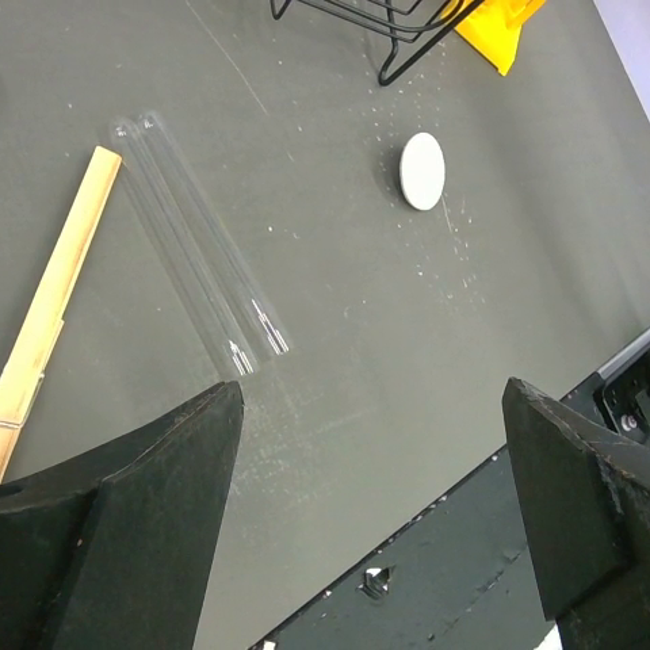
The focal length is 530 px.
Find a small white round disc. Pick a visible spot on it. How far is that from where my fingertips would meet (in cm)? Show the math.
Where the fingertips would meet: pixel (370, 394), depth ≈ 14.9 cm
Small white round disc: pixel (421, 165), depth ≈ 37.3 cm
Forward = object depth - fingertip depth = 37.3 - 14.9 = 22.4 cm
Right of the fingertips ≈ 3.8 cm
Down from the fingertips ≈ -13.2 cm
Total distance = sqrt(forward^2 + right^2 + down^2) = sqrt(22.4^2 + 3.8^2 + (-13.2)^2) = 26.3 cm
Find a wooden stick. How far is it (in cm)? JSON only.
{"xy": [6, 413], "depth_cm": 20.5}
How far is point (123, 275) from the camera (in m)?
0.259
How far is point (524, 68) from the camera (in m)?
0.513
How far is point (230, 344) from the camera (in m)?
0.281
